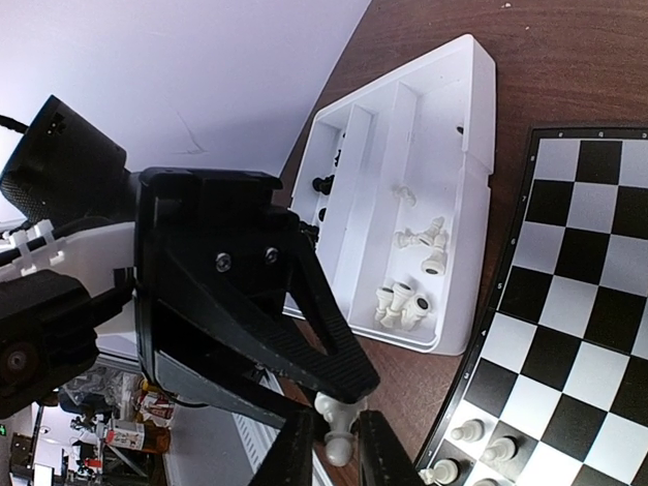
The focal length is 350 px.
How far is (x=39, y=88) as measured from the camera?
430 millimetres

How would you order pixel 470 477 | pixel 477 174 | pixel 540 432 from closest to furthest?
pixel 540 432 < pixel 470 477 < pixel 477 174

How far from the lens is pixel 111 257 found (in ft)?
0.40

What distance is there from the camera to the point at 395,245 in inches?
12.92

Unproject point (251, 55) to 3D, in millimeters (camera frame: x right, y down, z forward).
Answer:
(-134, -344, 573)

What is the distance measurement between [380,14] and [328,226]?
0.41m

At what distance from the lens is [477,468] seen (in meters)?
0.18

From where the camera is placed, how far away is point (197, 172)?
0.425 feet

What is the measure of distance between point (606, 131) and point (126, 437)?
1005 millimetres

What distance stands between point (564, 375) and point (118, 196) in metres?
0.27

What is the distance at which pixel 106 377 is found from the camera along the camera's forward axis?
0.82m

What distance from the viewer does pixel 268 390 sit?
111 millimetres

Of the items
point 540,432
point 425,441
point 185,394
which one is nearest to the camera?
point 185,394

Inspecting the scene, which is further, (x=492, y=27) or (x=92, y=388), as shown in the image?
(x=92, y=388)

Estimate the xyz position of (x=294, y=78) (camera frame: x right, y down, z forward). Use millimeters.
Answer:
(-58, -314, 619)

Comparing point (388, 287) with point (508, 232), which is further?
point (388, 287)

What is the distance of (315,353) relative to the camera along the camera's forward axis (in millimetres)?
99

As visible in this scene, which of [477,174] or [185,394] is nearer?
[185,394]

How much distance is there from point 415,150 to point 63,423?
3.97 m

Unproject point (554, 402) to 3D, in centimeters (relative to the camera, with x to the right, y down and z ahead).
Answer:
(13.2, 9.2, 15.7)

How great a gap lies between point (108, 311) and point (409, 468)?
11.6 centimetres

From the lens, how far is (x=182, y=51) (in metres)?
0.52

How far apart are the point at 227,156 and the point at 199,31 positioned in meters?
0.24
